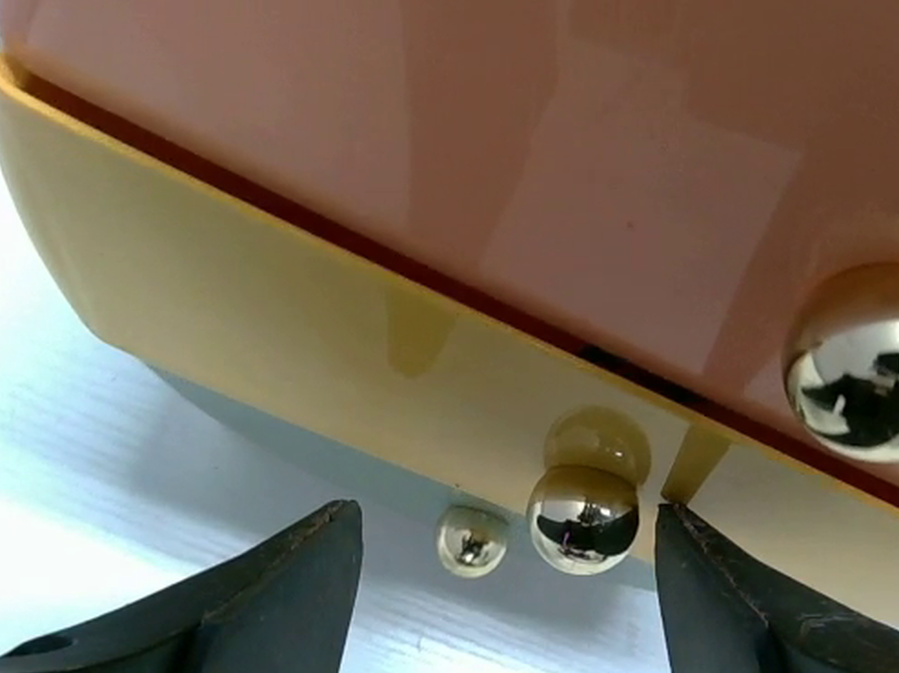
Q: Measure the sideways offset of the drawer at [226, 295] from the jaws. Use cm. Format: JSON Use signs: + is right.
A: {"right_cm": -4.6}
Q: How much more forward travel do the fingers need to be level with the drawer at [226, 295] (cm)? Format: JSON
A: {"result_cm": 1.2}
